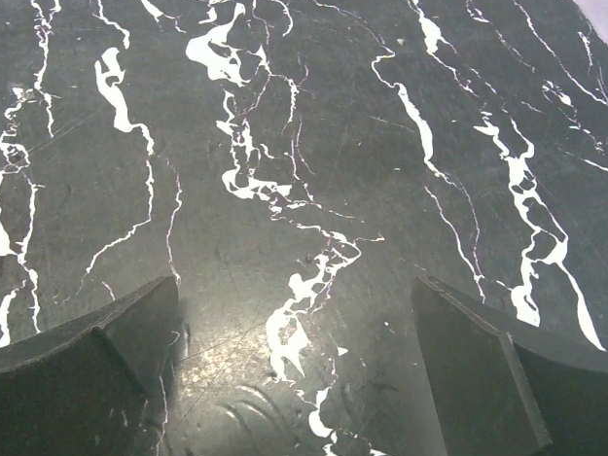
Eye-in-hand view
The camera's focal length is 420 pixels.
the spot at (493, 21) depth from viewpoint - 10.2in
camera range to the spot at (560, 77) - 9.7in
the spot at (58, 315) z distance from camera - 6.2in
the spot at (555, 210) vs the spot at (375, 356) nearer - the spot at (375, 356)
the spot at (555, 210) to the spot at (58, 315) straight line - 9.0in
